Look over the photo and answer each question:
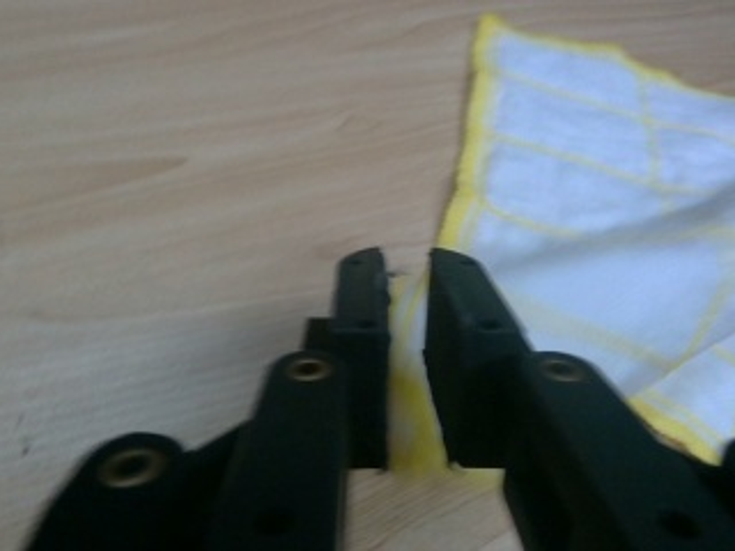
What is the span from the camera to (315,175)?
0.196 meters

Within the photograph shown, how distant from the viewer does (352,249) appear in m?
0.182

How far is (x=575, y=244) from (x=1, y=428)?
204mm

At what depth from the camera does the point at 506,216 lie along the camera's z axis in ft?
0.668

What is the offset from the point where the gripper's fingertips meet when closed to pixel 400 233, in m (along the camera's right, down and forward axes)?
(0.005, -0.024, 0.076)

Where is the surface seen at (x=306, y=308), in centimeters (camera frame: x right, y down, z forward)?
(-2.0, 1.1, 16.6)

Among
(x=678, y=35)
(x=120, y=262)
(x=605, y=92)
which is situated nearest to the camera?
(x=120, y=262)

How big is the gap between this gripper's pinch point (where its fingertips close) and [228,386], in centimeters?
6.5

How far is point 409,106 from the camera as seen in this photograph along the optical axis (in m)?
0.228

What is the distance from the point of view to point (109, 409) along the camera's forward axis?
139 millimetres

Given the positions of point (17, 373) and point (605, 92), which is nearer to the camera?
point (17, 373)

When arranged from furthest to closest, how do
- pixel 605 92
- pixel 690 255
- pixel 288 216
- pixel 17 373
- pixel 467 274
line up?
1. pixel 605 92
2. pixel 690 255
3. pixel 288 216
4. pixel 17 373
5. pixel 467 274

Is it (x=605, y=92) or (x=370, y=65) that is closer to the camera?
(x=370, y=65)

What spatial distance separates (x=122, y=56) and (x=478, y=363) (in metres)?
0.211

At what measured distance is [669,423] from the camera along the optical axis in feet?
0.554

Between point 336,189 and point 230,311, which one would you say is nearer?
point 230,311

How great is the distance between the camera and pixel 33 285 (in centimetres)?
15.3

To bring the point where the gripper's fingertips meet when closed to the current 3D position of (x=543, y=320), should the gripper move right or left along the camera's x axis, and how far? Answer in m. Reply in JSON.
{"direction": "right", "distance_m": 0.056}

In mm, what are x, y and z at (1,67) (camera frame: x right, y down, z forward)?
(-147, -83, 195)

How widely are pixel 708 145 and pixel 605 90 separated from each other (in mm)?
58

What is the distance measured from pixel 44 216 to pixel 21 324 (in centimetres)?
4.0

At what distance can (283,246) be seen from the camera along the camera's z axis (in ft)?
0.580

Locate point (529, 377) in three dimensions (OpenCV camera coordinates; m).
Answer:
(0.022, 0.014, 0.069)

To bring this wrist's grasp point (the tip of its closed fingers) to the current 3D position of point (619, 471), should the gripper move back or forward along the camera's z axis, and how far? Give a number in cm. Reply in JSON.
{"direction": "back", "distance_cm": 6.1}

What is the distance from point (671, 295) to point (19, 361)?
229 millimetres

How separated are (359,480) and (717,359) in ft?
0.467

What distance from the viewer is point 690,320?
0.636 feet
